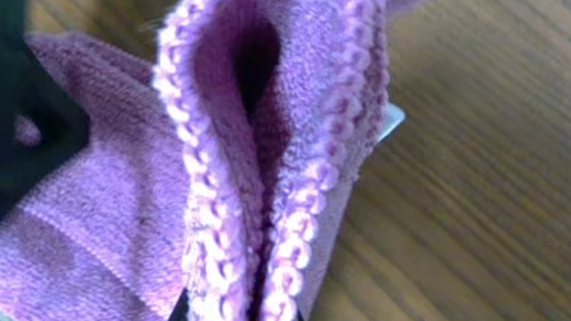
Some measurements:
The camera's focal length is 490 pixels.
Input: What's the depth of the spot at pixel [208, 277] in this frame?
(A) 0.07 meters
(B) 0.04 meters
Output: (A)
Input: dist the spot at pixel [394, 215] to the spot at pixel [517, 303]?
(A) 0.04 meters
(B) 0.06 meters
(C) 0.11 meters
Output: (B)
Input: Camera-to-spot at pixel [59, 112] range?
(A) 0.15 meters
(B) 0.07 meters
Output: (A)
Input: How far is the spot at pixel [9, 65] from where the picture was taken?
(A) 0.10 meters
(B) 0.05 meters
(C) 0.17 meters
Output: (A)
